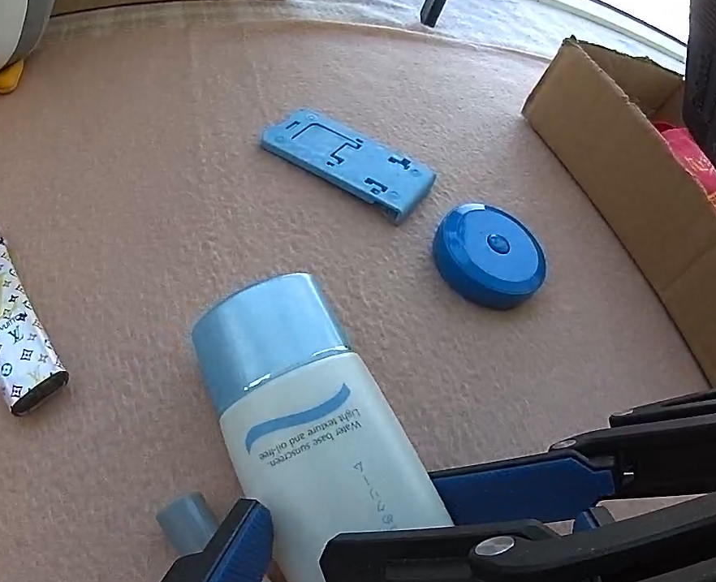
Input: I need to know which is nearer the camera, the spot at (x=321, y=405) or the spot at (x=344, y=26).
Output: the spot at (x=321, y=405)
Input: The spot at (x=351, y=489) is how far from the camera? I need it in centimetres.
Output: 11.1 centimeters
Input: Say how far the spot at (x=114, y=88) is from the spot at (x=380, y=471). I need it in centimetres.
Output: 23.1 centimeters
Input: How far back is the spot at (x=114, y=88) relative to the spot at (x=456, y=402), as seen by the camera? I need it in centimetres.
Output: 5.6 centimeters
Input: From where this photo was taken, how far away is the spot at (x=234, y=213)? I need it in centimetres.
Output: 19.3 centimeters
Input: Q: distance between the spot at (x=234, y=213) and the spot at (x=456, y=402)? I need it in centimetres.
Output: 11.2 centimeters
